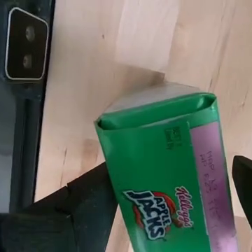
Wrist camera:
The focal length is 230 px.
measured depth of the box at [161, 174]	3 inches
